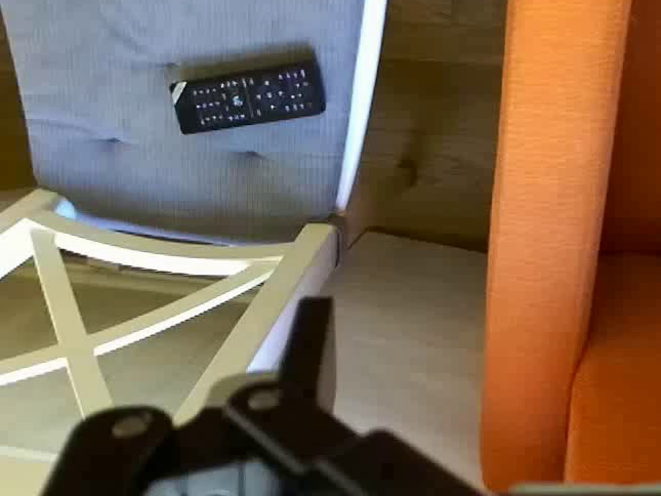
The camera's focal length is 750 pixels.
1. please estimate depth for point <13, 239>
80.4 centimeters
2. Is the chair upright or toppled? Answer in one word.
Upright
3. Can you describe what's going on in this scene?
A white chair with a grey-blue padded cushion stands on a wooden floor, and a black remote lies on the cushion. To the right is a piece of bright orange upholstered furniture that looks like a sofa. Dark gripper parts show at the bottom of the view.
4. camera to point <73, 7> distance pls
79.7 centimeters
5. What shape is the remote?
A long, thin rectangle
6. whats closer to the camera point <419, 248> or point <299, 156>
Point <299, 156>
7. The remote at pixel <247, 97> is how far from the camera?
76.1 centimeters
